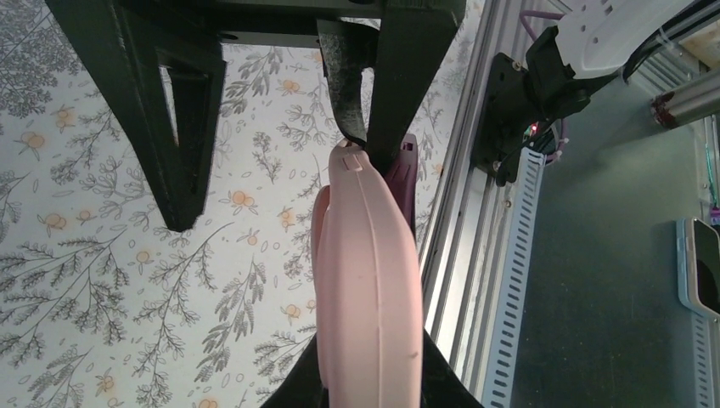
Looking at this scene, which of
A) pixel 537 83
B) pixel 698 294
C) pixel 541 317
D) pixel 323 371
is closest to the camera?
pixel 323 371

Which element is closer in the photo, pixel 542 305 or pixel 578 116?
pixel 542 305

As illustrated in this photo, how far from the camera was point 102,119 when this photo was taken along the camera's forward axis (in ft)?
1.03

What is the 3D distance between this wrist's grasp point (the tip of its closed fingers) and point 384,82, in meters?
0.07

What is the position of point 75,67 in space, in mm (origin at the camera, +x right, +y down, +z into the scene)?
(-249, -118, 316)

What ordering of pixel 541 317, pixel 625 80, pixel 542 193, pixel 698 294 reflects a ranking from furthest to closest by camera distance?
pixel 625 80
pixel 698 294
pixel 542 193
pixel 541 317

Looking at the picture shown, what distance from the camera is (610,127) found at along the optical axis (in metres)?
0.62

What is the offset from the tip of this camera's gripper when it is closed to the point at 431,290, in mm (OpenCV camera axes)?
(76, 62, 310)

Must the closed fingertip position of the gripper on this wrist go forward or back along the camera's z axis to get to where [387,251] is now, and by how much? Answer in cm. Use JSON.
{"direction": "back", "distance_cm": 3.6}

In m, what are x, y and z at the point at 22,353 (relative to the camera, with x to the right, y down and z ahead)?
(-0.240, 0.106, 0.258)

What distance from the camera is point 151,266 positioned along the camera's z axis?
0.994 ft

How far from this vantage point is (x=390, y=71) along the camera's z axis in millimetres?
97

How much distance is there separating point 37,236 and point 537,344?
51.0 centimetres

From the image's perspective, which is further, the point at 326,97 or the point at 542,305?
the point at 542,305

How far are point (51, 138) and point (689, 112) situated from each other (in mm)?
902

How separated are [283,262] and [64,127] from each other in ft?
0.70

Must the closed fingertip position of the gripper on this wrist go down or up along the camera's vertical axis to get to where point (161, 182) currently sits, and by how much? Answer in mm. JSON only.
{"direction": "up", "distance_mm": 41}

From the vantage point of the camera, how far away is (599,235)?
54.0cm

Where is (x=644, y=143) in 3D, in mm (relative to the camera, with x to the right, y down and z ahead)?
(511, -108, 655)

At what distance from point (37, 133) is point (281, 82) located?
21.5cm

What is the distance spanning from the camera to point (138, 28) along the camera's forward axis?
93mm

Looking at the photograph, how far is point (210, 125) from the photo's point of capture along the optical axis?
13.9 centimetres

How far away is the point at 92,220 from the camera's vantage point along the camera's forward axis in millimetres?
294

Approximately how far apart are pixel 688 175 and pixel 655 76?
0.692ft

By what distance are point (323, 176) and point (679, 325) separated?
0.60 metres

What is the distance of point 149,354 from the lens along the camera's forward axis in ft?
0.94
